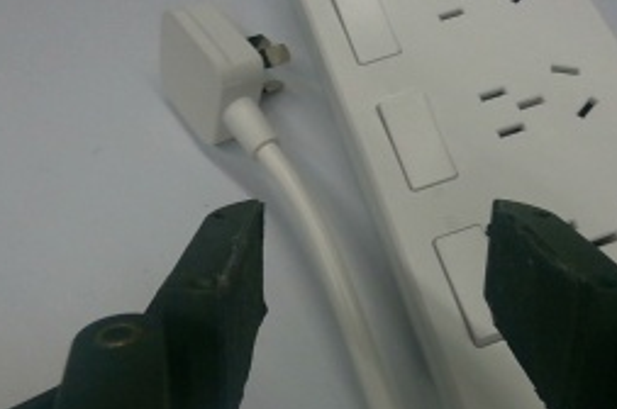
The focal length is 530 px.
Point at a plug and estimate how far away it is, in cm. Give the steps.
Location: (215, 62)
Opposite edges: (207, 141), (228, 21)
Apparent size = √((228 − 207)² + (141 − 21)²) = 122 px
Physical size ≈ 3.8 cm
Depth = focal length × physical size ÷ apparent size = 530 × 3.8 ÷ 122 = 16.5 cm
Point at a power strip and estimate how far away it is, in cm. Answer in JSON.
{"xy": [496, 105], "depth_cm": 15.4}
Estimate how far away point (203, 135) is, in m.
0.178
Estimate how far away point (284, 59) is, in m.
0.178
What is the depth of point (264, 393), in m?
0.154
